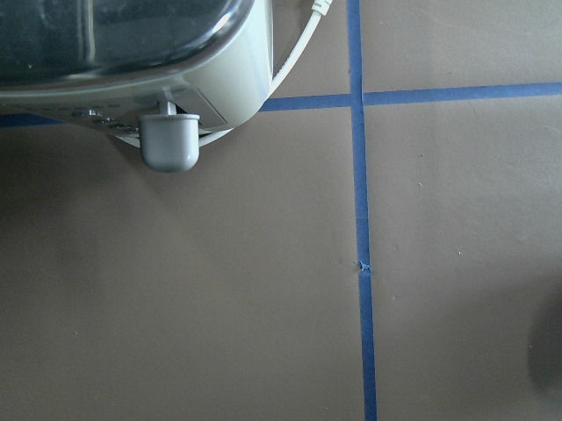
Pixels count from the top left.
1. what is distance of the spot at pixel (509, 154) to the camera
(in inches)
12.8
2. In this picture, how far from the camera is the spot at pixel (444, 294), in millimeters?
331
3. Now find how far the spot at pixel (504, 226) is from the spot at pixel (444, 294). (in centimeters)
7.2
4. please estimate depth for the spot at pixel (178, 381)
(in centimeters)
33.6
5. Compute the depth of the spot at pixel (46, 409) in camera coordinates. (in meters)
0.338
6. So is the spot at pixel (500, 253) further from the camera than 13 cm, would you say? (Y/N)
Y
